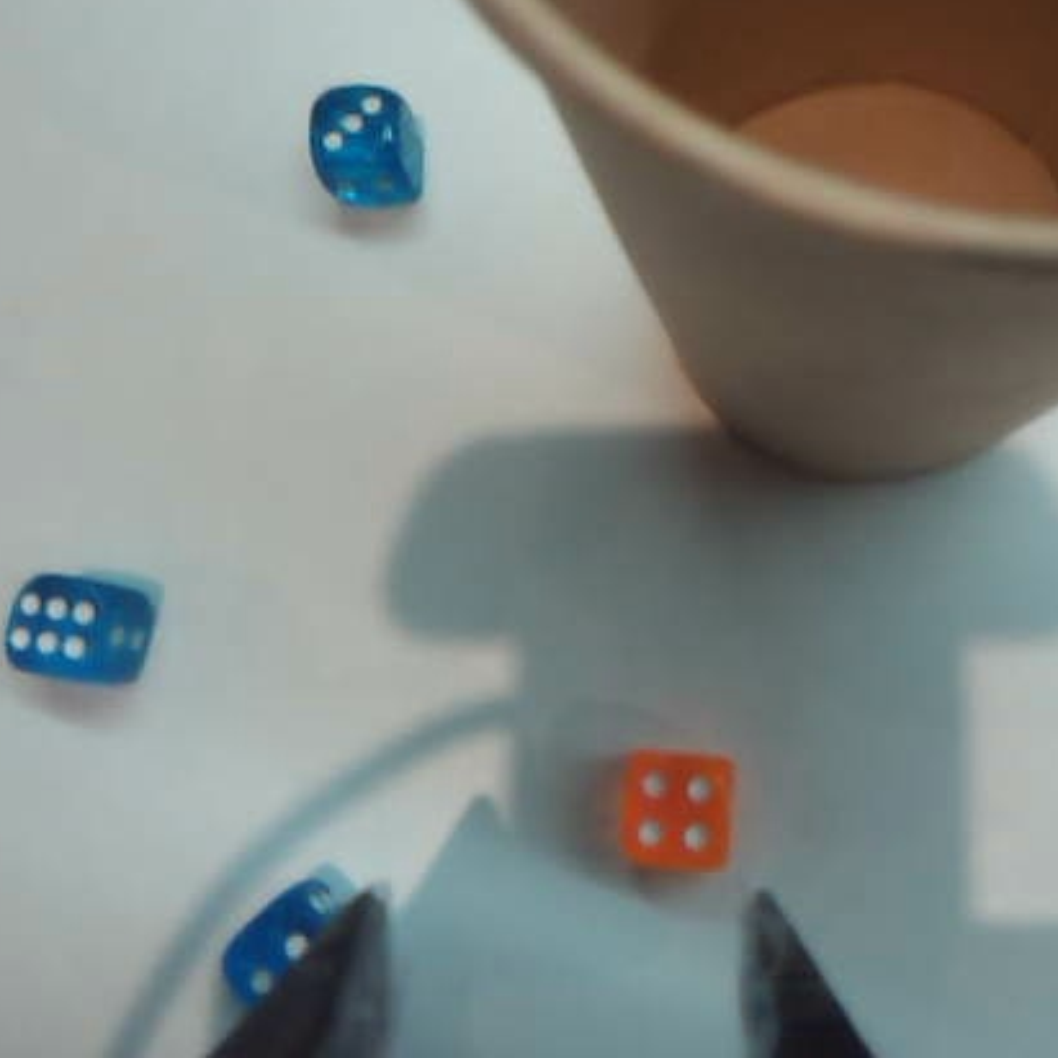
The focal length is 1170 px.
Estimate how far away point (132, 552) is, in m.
0.147
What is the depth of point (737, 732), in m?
0.138
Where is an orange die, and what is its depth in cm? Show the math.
Location: (678, 807)
Edge pixels: (675, 752), (675, 873)
Size in the image = 873 − 752 = 121 px
Actual size ≈ 1.2 cm
Depth = focal length × actual size / size in the image = 1170 × 1.2 / 121 = 11.6 cm
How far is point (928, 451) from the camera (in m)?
0.126
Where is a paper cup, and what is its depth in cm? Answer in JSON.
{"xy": [917, 160], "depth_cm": 15.0}
